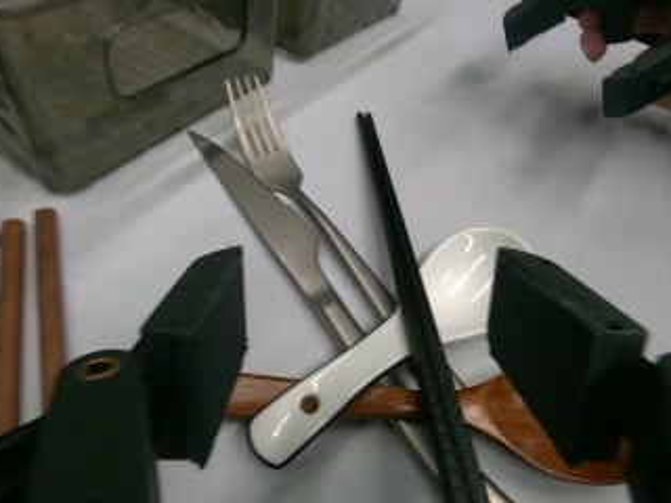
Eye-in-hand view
So which is further, pixel <172, 28> or the knife near <263, 210>? Reply in plain English.
Answer:
Probably pixel <172, 28>.
Along the viewing direction, how far away is the white ceramic spoon near <388, 346>? Reply in plain English.
Answer:
I'd estimate 16.0 cm.
What's the 3D distance the white ceramic spoon near <388, 346> to the wooden spoon near <514, 418>? Reply in plain English.
Answer:
Close to 4.7 cm.
depth of the fork near <273, 147>
Reply in plain English.
Answer:
I'd estimate 23.4 cm.
How distant is the knife near <263, 210> from the fork near <273, 147>? Reply in plain English.
Answer:
Just about 4.6 cm.
Pixel <105, 330> from pixel <661, 59>, distance? Reply in plain English.
Answer:
It comes to 25.9 cm.
Looking at this photo, is pixel <539, 311> farther from the camera than the wooden spoon near <514, 418>?
Answer:
no
what is distance of pixel <525, 107> to the camera
Reply in plain English.
Answer:
32.0 cm or so.
